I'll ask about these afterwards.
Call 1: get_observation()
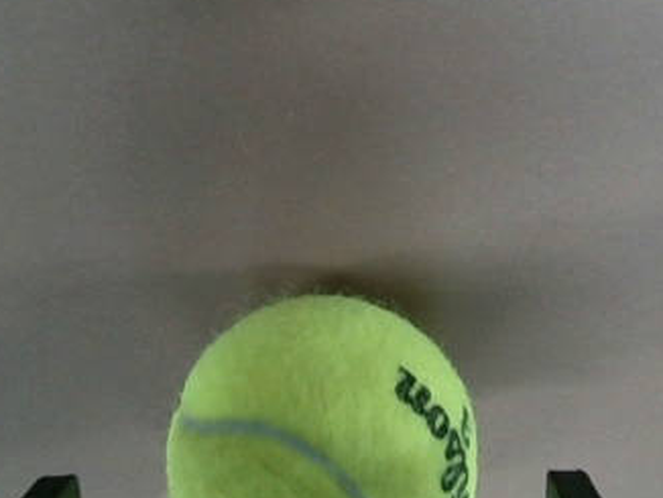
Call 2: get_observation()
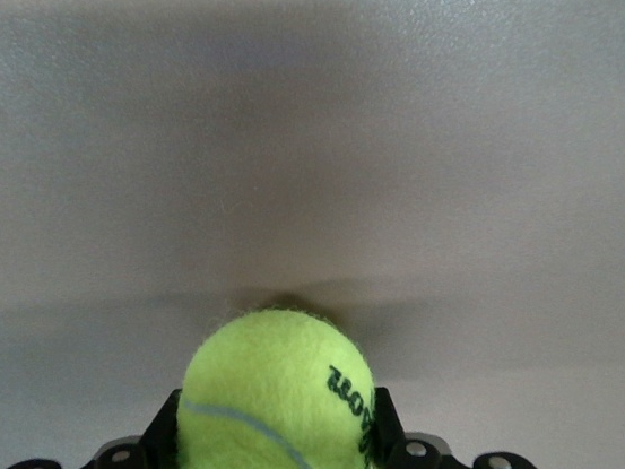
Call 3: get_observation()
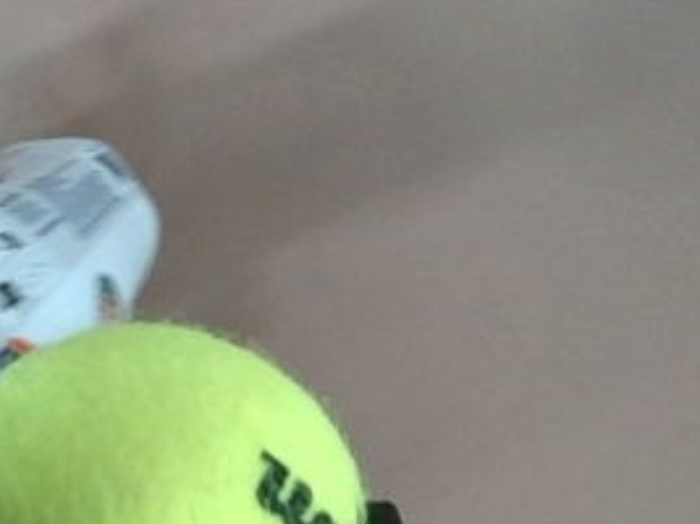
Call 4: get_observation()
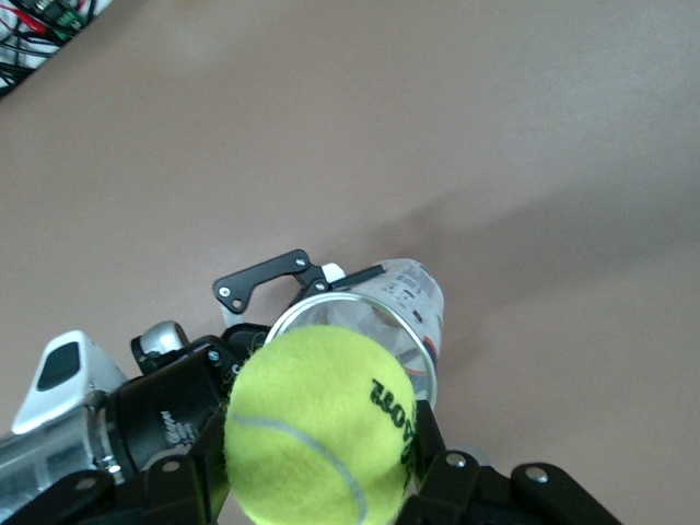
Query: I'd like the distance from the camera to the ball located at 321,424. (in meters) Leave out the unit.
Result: 0.117
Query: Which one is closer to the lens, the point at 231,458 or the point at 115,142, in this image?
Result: point at 231,458
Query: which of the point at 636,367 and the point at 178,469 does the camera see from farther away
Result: point at 636,367
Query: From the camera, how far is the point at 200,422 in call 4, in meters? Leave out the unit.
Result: 0.216
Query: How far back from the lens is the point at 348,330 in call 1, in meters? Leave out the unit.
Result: 0.168
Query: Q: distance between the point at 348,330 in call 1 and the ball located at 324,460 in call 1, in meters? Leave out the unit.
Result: 0.029
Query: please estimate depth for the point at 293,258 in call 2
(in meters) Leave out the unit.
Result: 0.153
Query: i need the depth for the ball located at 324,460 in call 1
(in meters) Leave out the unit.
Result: 0.151
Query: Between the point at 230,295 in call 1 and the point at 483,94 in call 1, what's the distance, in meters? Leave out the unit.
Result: 0.079
